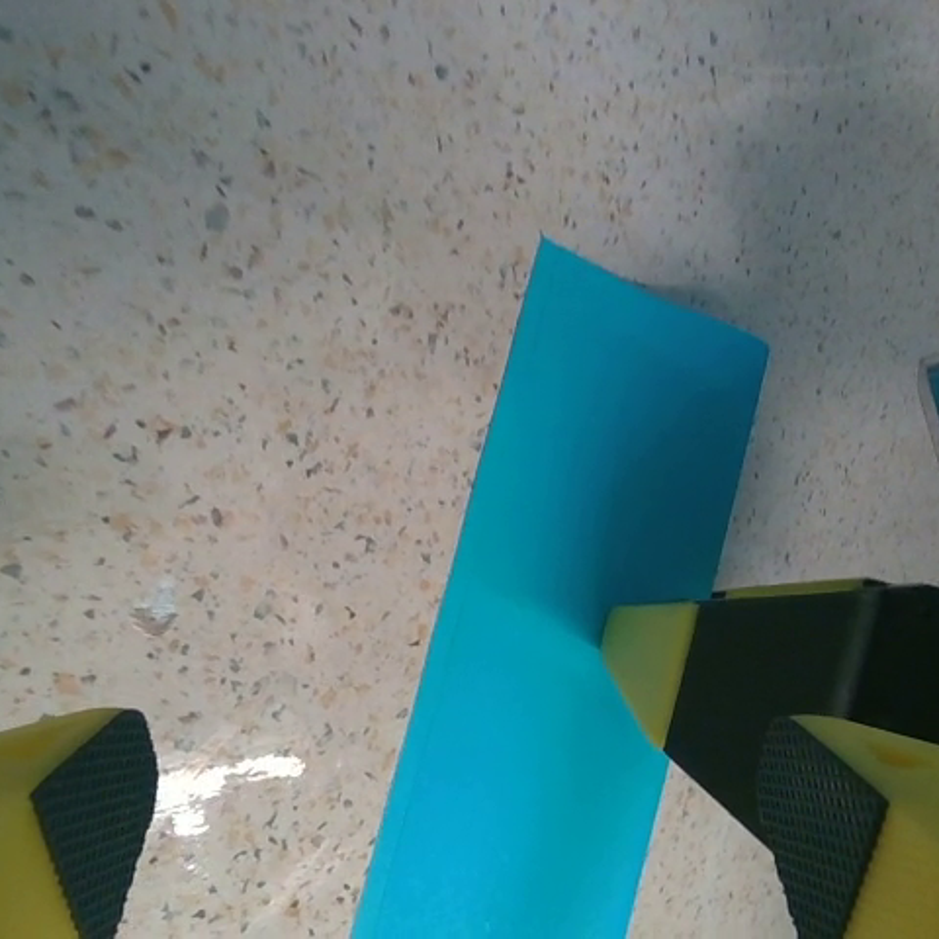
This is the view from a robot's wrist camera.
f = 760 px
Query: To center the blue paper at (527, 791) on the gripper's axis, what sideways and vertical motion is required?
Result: right: 1.9 cm, down: 10.0 cm
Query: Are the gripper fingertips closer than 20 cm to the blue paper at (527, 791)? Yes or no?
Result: yes
